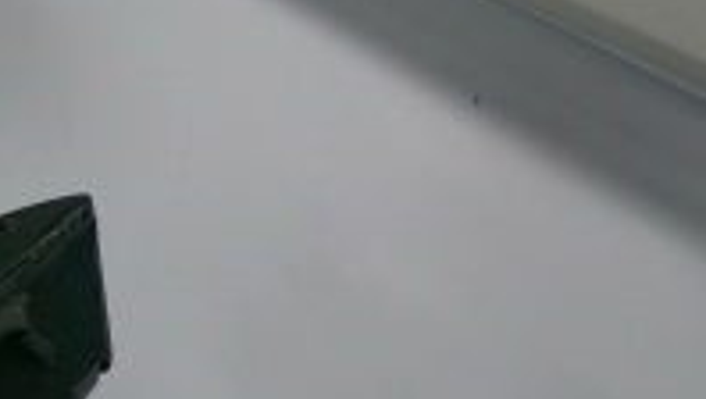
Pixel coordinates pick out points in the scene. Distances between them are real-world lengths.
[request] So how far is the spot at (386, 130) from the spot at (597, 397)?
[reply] 0.099 m
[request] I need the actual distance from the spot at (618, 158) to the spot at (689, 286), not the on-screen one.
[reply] 0.043 m
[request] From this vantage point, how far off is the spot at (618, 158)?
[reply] 0.213 m
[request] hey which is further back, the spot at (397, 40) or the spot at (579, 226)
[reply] the spot at (397, 40)
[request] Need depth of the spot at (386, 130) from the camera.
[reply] 0.233 m
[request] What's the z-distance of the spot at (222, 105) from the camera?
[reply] 0.250 m
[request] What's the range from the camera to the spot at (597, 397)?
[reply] 0.175 m
